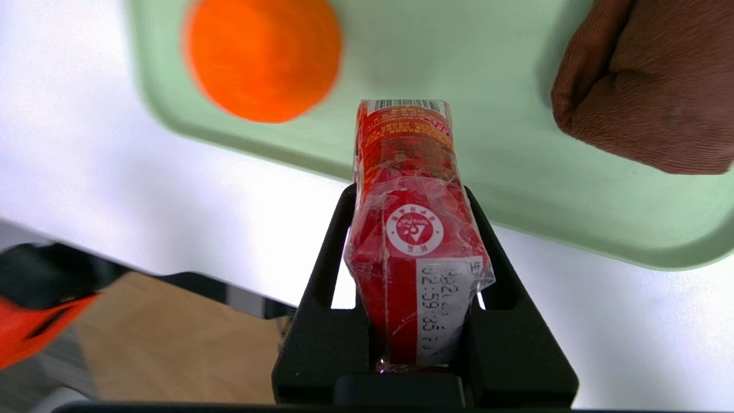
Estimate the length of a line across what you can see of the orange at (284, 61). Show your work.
Actual size ≈ 7.3 cm
Edges: (187, 61), (339, 61)
Apparent size = 339 - 187 = 152 px
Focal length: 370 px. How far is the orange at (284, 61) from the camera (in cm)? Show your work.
Depth = focal length × actual size / apparent size = 370 × 7.3 / 152 = 17.8 cm
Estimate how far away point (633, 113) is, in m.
0.14
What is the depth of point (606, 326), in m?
0.25
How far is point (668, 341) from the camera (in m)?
0.24
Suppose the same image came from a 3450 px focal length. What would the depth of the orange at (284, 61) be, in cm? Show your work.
Depth = focal length × actual size / apparent size = 3450 × 7.3 / 152 = 165.7 cm
